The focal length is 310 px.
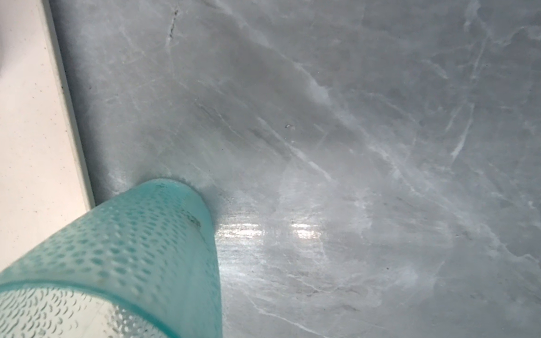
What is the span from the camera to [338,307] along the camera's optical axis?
0.671 ft

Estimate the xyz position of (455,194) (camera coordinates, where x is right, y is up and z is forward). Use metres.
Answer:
(0.101, -0.014, 0.193)

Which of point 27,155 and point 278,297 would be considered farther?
point 278,297

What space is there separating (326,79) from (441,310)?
154mm

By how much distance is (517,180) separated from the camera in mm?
194

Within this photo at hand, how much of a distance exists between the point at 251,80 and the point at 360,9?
61 mm

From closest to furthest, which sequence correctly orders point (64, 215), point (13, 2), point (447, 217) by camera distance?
point (13, 2) < point (64, 215) < point (447, 217)

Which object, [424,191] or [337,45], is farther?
[424,191]

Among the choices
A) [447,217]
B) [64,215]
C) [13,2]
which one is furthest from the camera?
[447,217]

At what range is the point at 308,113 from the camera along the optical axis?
0.17m

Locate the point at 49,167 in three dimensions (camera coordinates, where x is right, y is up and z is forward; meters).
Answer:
(-0.128, 0.001, 0.161)

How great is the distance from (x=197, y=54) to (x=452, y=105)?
0.442ft

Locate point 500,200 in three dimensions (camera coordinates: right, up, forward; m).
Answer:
(0.125, -0.017, 0.196)

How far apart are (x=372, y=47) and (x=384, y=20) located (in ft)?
0.04

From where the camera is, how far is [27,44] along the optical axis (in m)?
0.14

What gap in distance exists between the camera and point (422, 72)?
0.574 feet

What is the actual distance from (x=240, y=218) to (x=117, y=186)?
0.246 ft

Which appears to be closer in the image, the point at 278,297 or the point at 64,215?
the point at 64,215

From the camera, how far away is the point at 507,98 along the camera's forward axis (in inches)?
7.18

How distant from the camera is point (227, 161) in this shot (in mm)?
175

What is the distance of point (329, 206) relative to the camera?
188 millimetres

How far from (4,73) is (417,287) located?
10.43 inches

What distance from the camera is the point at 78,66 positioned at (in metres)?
0.15
